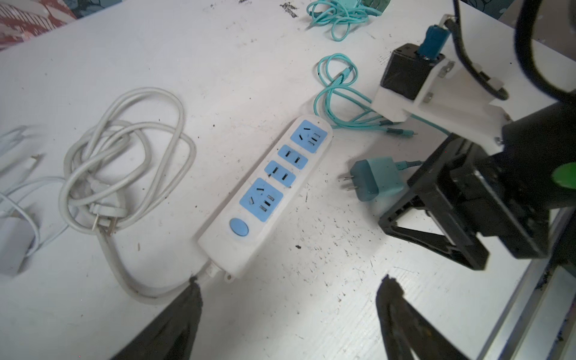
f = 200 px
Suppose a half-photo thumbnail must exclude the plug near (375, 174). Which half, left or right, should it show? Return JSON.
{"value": "left"}
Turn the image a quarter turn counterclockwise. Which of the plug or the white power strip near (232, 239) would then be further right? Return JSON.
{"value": "the white power strip"}
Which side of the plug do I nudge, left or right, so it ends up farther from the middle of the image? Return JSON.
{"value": "left"}
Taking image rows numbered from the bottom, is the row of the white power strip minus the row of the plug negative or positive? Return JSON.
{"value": "negative"}
